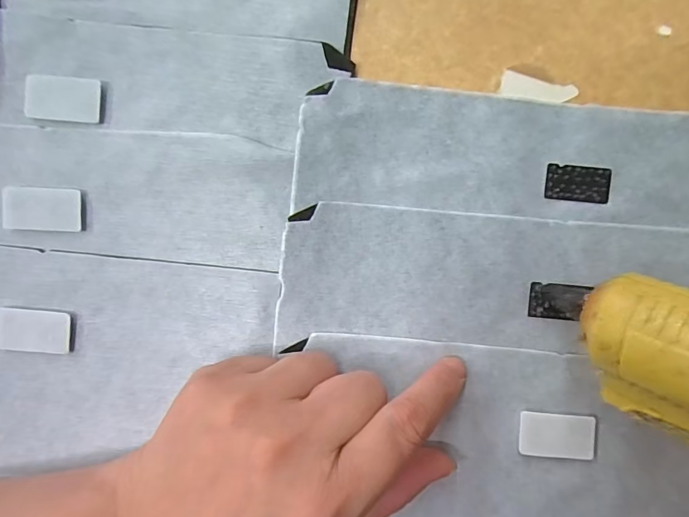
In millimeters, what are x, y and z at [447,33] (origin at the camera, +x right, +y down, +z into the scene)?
(48, -103, 195)

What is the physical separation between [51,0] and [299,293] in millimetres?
172

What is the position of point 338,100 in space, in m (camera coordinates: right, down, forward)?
(-0.002, -0.071, 0.191)

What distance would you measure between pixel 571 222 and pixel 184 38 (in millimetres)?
194

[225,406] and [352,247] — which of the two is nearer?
[225,406]

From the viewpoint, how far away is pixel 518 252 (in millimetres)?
194

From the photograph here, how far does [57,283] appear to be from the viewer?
7.66 inches

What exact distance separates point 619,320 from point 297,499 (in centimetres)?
12.6

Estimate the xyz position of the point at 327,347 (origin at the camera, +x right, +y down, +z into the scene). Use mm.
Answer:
(-8, 40, 195)

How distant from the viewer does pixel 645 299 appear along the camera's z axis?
0.15 metres

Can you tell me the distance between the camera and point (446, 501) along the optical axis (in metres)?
0.19

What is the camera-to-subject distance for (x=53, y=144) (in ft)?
0.64

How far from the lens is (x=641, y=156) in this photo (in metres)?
0.19

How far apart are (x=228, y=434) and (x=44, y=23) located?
0.640 feet

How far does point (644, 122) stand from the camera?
0.19 m

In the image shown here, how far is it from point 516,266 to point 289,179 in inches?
4.33

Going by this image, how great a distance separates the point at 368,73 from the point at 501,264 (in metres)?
0.11

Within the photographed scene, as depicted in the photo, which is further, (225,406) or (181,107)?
(181,107)

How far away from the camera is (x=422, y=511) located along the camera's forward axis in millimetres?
194

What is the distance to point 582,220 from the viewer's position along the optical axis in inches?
7.61
